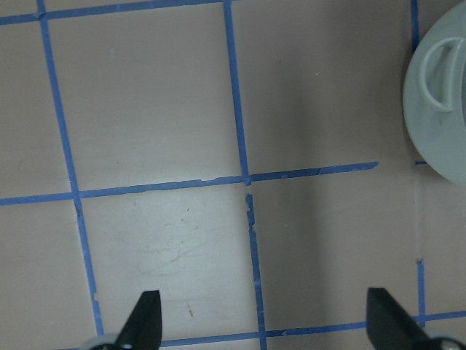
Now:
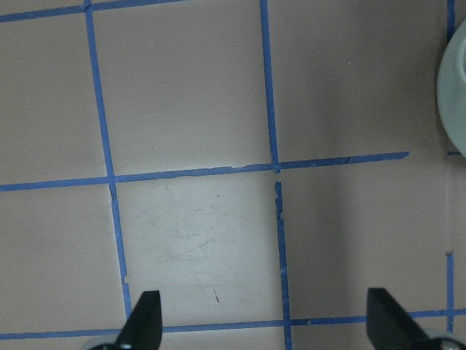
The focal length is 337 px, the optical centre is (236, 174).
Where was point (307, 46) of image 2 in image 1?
[275, 56]
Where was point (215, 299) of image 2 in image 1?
[189, 313]
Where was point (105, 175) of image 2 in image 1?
[69, 191]
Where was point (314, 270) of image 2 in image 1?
[287, 281]
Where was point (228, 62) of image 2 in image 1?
[194, 73]
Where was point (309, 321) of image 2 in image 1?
[284, 332]
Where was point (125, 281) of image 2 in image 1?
[95, 299]
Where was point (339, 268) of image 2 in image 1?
[312, 278]
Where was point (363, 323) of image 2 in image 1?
[339, 331]
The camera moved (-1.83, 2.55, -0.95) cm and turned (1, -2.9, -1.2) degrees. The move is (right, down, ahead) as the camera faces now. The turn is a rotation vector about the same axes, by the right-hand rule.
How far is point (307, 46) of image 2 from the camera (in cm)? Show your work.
Same point in image 1: (275, 56)
Lens distortion: small
Without the rotation = (275, 56) rotated by (-1, 2.9, 1.2) degrees = (295, 63)
Shift in y = 63 - 46 = 17 px
Pixels from centre = 63 - 174 = -111 px
Depth = (focal length * move down - pixels from centre * move ahead) / shift = (337 * 2.55 - (-111) * (-0.95)) / 17 = (859.35 - 105.45) / 17 = 753.9 / 17 = 44.3 cm
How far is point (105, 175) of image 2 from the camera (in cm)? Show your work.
Same point in image 1: (69, 191)
Lens distortion: small
Without the rotation = (69, 191) rotated by (-1, 2.9, 1.2) degrees = (89, 193)
Shift in y = 193 - 175 = 18 px
Pixels from centre = 193 - 174 = 19 px
Depth = (focal length * move down - pixels from centre * move ahead) / shift = (337 * 2.55 - 19 * (-0.95)) / 18 = (859.35 - (-18.05)) / 18 = 877.4 / 18 = 48.7 cm
